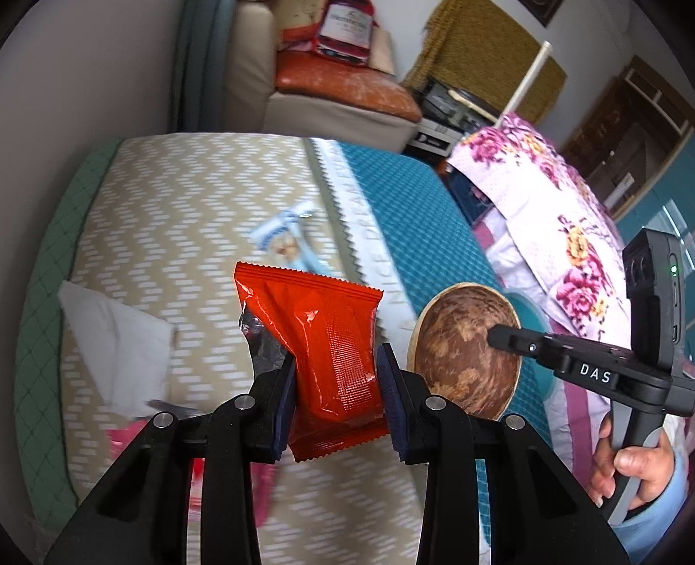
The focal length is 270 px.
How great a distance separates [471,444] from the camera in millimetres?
56

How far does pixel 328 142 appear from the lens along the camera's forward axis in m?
0.387

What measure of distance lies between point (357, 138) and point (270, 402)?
116.5 centimetres

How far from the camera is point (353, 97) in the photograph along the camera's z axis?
0.874 m

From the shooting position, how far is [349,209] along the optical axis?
318 mm

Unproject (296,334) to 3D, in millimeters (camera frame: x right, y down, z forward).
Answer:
(-21, 21, 108)

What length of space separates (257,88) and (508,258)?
3.186 ft

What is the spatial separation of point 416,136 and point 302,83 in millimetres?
798

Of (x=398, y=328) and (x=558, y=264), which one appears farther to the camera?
(x=558, y=264)

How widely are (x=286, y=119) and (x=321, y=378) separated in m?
1.054

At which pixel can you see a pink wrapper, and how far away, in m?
(265,493), 0.139 m

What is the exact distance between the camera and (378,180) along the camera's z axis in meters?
0.377

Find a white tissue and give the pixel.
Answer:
[115,347]

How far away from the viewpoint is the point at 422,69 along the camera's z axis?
1197 mm

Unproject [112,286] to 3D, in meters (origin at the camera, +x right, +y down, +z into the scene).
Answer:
(-0.205, 0.002, 0.172)

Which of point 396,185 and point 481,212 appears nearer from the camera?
point 396,185

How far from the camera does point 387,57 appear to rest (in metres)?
1.056

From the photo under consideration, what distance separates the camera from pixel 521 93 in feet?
2.193

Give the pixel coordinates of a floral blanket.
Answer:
(545, 217)

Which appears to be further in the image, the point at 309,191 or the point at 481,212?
the point at 481,212

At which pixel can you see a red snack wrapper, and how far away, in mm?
(321,347), 108 mm

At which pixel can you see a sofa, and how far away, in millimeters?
(337, 93), 843 millimeters
